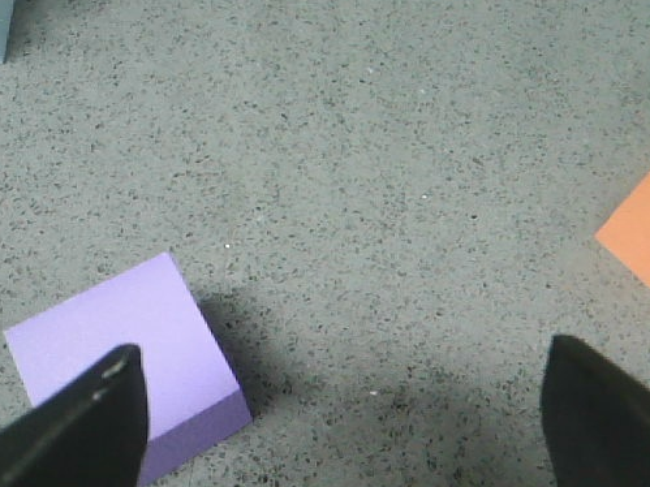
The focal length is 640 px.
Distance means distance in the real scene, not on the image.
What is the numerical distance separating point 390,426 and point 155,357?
0.350ft

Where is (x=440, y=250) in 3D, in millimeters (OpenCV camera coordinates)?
(57, 3, 312)

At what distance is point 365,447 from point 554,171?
172 millimetres

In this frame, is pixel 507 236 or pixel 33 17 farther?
pixel 33 17

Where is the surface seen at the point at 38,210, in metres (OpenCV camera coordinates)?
(-0.137, -0.016, 0.314)

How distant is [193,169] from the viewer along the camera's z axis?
32.6 centimetres

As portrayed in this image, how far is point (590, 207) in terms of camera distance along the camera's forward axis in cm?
32.5

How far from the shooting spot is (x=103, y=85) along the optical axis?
13.67 inches

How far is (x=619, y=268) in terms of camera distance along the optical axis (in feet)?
1.02

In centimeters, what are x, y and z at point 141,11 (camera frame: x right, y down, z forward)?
(-10.6, -13.4, 37.0)

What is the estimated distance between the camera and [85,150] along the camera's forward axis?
1.080 ft

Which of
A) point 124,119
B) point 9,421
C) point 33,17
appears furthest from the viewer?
point 33,17

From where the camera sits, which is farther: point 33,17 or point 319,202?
point 33,17

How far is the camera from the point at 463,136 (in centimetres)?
34.1

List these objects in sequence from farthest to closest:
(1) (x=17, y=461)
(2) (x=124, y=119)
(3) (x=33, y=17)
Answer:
(3) (x=33, y=17)
(2) (x=124, y=119)
(1) (x=17, y=461)

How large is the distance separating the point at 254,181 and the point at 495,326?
5.39 inches

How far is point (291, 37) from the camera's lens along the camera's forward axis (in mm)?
366

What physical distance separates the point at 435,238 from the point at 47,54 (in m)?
0.23

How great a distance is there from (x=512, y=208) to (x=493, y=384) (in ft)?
0.30

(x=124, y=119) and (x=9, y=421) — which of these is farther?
(x=124, y=119)

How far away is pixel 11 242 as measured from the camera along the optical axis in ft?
1.01

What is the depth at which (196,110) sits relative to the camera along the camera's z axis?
1.122 feet

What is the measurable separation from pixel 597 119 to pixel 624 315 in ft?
0.37
